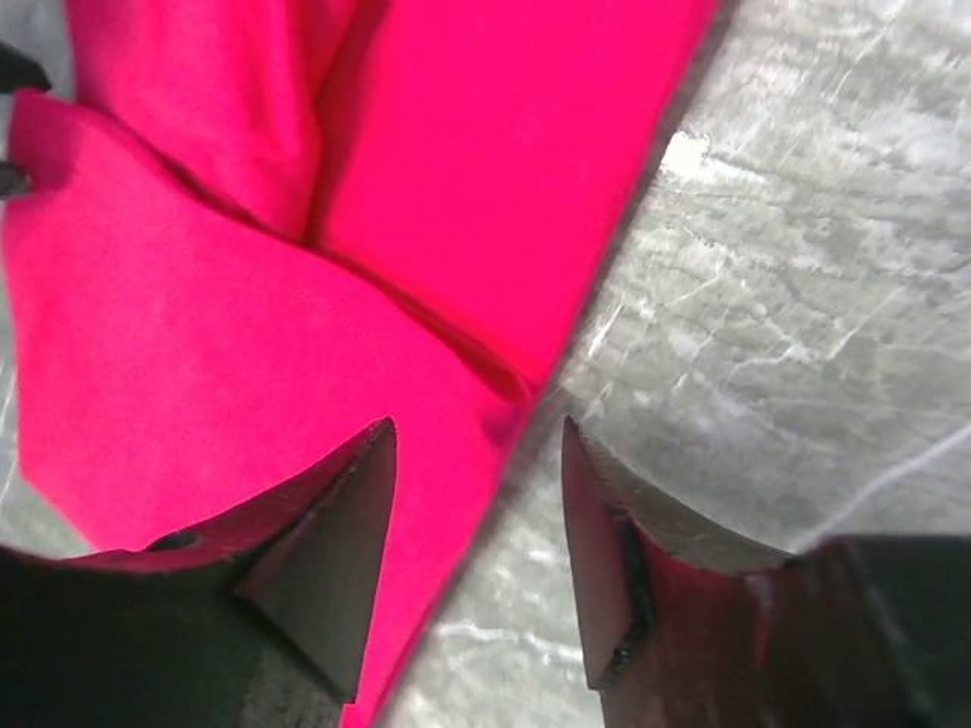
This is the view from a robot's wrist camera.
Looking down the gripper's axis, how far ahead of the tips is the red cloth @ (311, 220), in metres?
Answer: 0.073 m
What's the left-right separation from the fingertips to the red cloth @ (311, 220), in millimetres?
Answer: left by 54 mm
